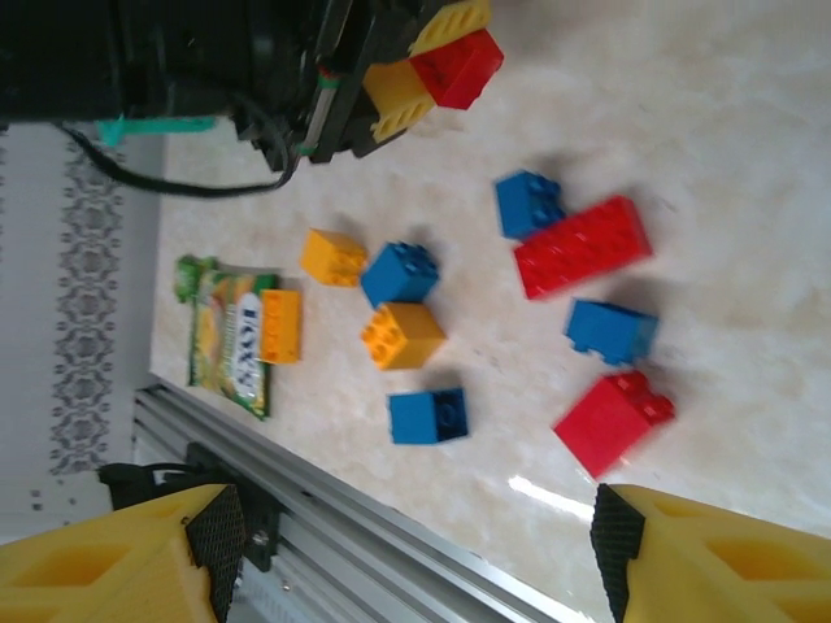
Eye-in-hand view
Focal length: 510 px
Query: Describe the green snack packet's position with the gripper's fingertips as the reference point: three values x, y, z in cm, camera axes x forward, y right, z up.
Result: 40.1, -17.8, 1.7
